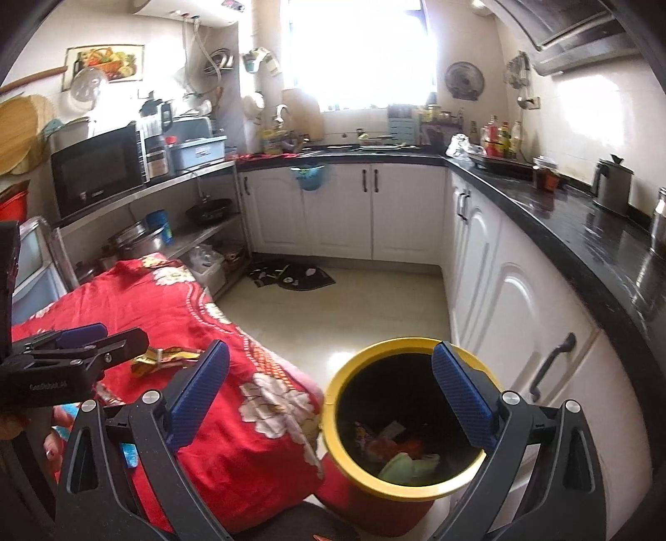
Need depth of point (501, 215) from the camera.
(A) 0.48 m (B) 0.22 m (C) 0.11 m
A
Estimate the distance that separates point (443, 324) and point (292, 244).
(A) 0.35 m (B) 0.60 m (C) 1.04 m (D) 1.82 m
C
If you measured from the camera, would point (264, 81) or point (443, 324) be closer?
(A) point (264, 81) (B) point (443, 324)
B
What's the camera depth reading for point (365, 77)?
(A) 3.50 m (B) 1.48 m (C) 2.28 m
B
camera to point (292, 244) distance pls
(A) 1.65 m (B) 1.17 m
A
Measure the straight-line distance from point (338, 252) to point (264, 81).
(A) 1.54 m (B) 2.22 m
A
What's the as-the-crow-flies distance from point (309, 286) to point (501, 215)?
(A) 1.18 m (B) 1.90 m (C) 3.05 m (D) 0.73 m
A
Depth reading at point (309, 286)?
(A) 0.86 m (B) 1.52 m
B
